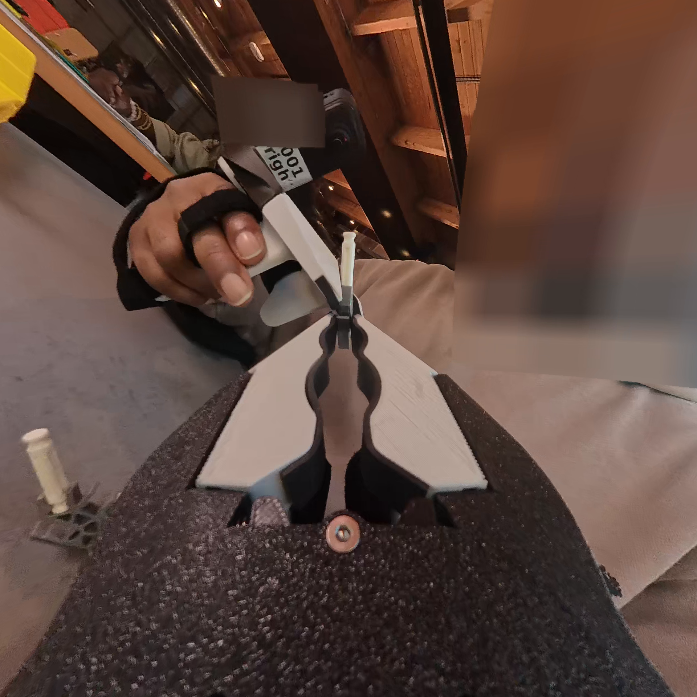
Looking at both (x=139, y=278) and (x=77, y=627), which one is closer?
(x=77, y=627)

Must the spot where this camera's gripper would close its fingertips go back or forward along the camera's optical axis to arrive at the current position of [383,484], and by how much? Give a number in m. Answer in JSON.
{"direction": "back", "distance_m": 0.081}

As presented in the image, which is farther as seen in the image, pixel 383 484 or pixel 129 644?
pixel 383 484

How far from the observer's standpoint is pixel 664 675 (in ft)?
0.582

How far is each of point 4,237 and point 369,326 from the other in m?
0.302

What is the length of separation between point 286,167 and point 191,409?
0.207 meters

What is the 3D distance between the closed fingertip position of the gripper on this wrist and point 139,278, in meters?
0.153

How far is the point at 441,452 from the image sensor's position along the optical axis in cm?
7.2

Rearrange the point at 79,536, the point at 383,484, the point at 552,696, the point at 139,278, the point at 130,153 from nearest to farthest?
the point at 552,696
the point at 383,484
the point at 79,536
the point at 139,278
the point at 130,153

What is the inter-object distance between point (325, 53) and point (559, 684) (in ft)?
15.150

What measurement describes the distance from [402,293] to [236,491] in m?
0.334

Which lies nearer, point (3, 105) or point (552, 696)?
point (552, 696)

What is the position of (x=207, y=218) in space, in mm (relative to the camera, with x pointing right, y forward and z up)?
(-74, 154, 68)

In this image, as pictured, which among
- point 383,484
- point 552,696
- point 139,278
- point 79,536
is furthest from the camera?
point 139,278

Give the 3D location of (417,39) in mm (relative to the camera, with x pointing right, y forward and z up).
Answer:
(721, 3048, 3218)

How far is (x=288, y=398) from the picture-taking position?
0.087 m

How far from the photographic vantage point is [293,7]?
3014 millimetres

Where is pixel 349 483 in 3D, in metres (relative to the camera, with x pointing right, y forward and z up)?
(0.001, 0.255, -0.117)

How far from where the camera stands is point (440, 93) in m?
2.789

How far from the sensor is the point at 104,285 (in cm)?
28.3

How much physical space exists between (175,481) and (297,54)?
190.34 inches

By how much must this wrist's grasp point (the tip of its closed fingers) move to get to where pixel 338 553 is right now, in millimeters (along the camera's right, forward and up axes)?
(-2, -102, -50)

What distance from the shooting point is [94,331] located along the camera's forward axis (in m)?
0.222

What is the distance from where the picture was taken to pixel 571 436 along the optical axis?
0.802 ft

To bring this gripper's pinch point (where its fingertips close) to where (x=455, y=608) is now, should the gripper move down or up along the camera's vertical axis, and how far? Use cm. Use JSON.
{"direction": "down", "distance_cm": 5.3}

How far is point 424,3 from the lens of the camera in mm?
2265

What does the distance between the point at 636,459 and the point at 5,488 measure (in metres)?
0.376
